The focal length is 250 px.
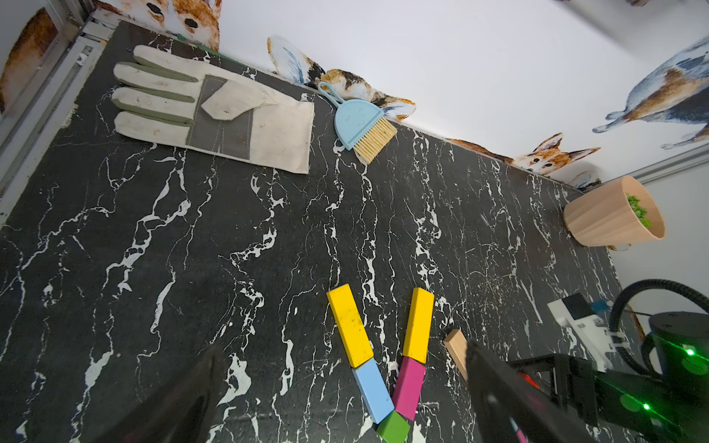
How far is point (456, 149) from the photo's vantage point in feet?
1.745

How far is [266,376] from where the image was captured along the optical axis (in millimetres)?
273

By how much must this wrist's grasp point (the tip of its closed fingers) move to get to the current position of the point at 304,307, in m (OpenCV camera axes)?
(-0.053, 0.057, 0.216)

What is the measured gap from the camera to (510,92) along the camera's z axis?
0.454 m

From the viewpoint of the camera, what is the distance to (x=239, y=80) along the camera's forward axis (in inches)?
14.68

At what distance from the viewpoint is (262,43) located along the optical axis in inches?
15.70

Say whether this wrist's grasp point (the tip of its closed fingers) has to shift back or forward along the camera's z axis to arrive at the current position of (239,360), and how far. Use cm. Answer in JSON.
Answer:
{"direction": "forward", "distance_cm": 17.3}

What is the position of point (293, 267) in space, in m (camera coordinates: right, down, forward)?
(-0.070, 0.062, 0.322)

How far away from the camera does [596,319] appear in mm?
327

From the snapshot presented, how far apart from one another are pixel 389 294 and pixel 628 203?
0.522 meters

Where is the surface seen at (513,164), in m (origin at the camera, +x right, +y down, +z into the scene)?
(0.424, -0.124, 0.631)

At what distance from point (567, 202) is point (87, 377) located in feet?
3.000

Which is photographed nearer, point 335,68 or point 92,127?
point 92,127

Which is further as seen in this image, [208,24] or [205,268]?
[208,24]

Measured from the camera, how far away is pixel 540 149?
1.905ft

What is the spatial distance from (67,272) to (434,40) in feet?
1.740

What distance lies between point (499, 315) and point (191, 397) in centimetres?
48.1

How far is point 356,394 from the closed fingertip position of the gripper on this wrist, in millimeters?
256

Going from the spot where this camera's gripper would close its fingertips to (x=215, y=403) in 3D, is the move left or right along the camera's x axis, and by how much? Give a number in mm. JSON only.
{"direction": "left", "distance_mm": 46}

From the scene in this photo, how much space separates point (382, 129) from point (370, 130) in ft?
0.082

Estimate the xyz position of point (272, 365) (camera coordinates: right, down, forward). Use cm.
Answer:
(-8.3, 15.7, 27.9)

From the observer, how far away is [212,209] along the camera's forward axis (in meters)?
0.309

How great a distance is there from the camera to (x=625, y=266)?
632 millimetres

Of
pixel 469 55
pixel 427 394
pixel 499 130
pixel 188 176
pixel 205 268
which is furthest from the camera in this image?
pixel 499 130

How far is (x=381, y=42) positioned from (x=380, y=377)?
450 mm

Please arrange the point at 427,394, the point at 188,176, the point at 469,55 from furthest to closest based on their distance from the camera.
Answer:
1. the point at 469,55
2. the point at 427,394
3. the point at 188,176

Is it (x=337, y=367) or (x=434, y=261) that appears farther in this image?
(x=434, y=261)
